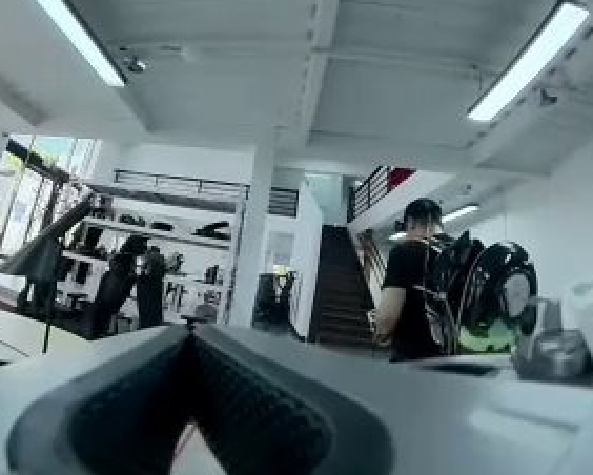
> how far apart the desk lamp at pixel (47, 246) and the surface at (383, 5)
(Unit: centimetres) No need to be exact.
188 centimetres.
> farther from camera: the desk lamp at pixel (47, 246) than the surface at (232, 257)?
No.
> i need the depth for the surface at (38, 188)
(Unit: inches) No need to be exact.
141 inches.
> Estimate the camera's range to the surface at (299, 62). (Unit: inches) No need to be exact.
78 inches.
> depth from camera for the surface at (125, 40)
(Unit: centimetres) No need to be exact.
164 centimetres.
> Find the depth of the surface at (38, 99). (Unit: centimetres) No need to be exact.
234 centimetres.
